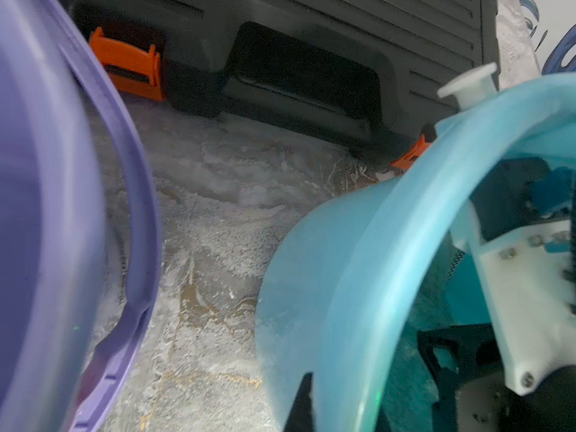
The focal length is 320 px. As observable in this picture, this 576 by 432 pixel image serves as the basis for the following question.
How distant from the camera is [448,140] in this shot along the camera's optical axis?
6.8cm

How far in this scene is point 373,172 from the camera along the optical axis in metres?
0.298

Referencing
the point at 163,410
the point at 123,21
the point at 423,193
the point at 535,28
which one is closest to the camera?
the point at 423,193

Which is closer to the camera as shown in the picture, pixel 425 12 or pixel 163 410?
pixel 163 410

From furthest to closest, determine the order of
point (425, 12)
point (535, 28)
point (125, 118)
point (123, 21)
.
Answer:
point (535, 28)
point (425, 12)
point (123, 21)
point (125, 118)

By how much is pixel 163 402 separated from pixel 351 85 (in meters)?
0.249

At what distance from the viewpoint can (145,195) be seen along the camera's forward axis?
0.146 meters

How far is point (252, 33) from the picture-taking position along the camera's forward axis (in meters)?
0.222

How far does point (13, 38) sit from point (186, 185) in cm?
18.0

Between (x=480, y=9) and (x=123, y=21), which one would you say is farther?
(x=480, y=9)

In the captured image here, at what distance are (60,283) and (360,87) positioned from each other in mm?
233

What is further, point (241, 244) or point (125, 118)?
point (241, 244)

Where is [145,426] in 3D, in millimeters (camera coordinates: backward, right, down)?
(-224, -87, 125)

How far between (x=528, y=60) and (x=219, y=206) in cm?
48.5

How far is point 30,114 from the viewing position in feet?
0.250

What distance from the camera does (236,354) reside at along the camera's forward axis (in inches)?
9.61

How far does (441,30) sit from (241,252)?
0.782 feet

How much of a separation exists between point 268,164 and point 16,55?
202 millimetres

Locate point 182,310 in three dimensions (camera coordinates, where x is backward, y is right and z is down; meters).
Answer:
(-0.242, -0.071, 0.061)

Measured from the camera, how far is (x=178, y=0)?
199 mm

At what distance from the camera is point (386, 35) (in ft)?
0.776

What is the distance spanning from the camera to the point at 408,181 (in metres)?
0.068

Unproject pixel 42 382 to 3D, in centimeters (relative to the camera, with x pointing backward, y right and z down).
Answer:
(-6.9, -4.5, 2.9)
